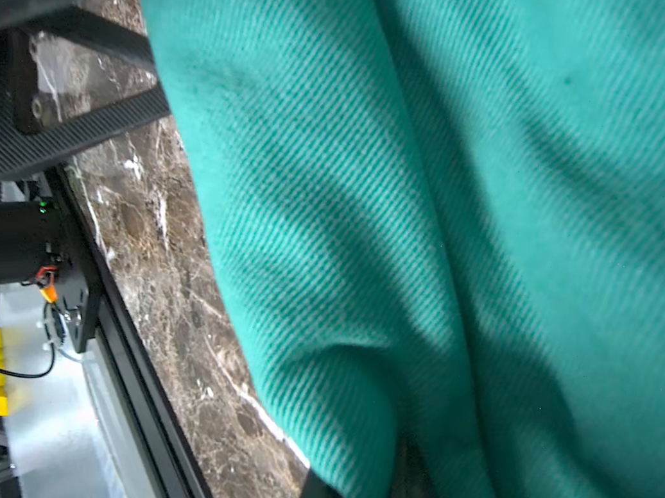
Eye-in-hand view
Prompt: alignment move for the pants seen at (618, 156) (millimetres)? Just the number. Positive means right and down.
Response: +41, -65

